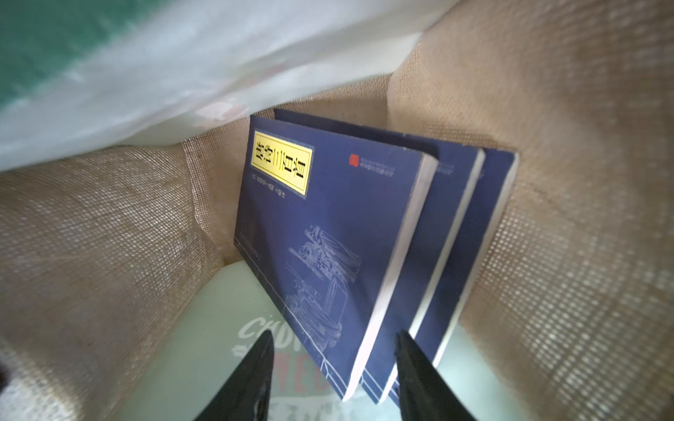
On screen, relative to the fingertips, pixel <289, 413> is lower.
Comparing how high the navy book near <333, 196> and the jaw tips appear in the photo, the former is higher.
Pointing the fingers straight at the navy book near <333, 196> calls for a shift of 0.2 centimeters left and 3.1 centimeters up.
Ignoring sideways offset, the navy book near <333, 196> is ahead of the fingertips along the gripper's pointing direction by 6.6 centimeters.
